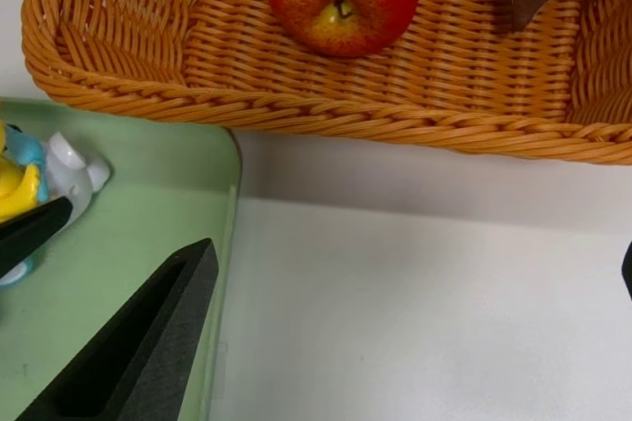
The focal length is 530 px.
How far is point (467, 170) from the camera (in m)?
0.306
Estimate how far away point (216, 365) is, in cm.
29.1
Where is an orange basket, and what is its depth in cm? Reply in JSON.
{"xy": [584, 89], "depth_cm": 28.6}
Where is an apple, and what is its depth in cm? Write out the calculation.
Position in the image: (348, 17)
Edge pixels: (280, 19), (411, 19)
Size in the image = 411 - 280 = 131 px
Actual size ≈ 6.5 cm
Distance = focal length × actual size / size in the image = 530 × 6.5 / 131 = 26.3 cm
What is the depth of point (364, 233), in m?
0.301
